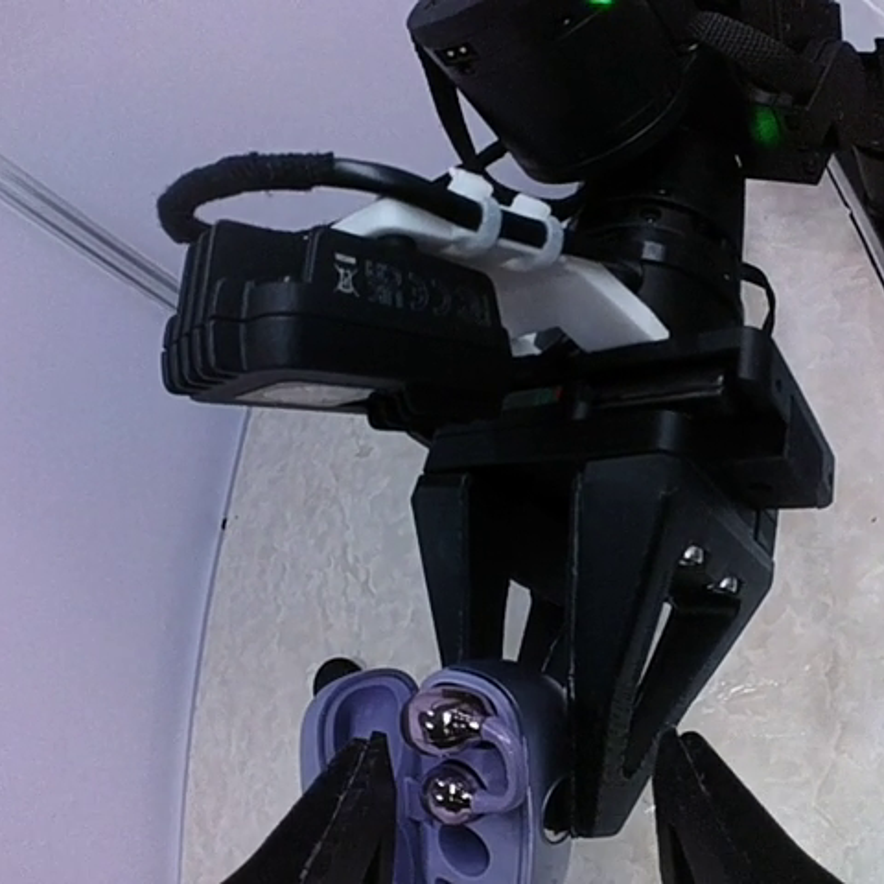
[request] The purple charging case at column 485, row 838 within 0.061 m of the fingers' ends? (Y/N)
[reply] Y.
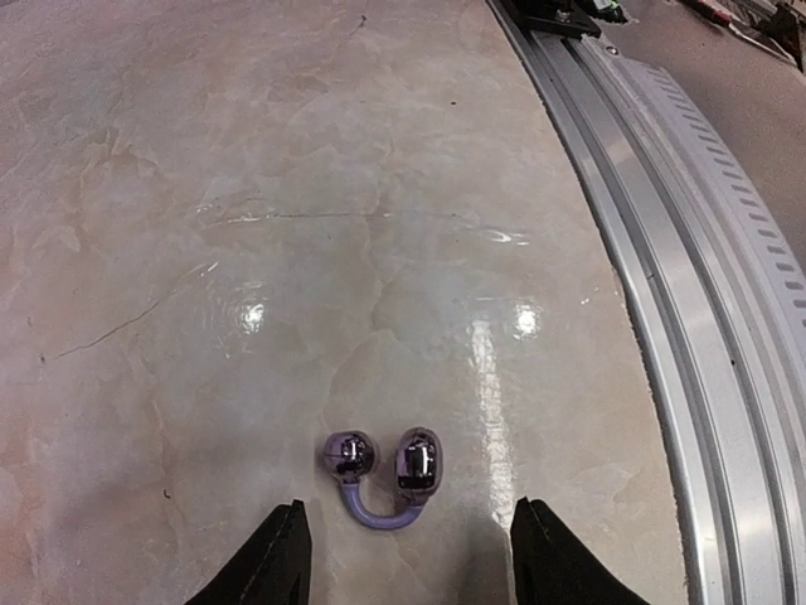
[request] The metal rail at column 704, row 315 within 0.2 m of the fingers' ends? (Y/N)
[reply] Y.
